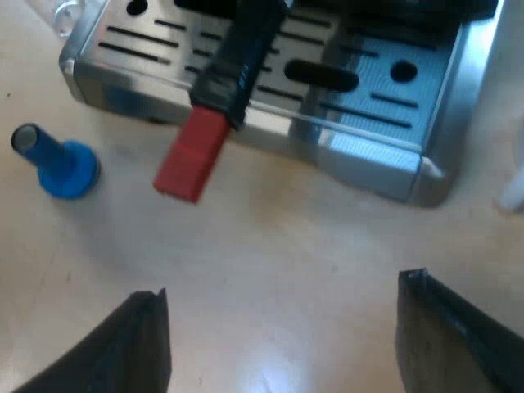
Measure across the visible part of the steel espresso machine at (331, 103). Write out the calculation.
Real span ≈ 31.5 cm
Endpoints: (86, 103), (475, 103)
Span in the image = 475 - 86 = 389 px
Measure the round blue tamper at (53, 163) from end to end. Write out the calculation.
Real span ≈ 7.1 cm
Endpoints: (12, 147), (96, 181)
Span in the image = √((96 - 12)² + (181 - 147)²) = 91 px
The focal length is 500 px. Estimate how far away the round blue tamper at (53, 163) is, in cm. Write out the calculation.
Depth = focal length × real span / span in the image = 500 × 7.1 / 91 = 39.0 cm
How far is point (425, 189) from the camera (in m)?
0.355
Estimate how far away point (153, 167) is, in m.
0.433
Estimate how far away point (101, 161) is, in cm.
44.3
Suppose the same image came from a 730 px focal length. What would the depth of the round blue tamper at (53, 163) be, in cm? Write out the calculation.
Depth = focal length × real span / span in the image = 730 × 7.1 / 91 = 57.0 cm
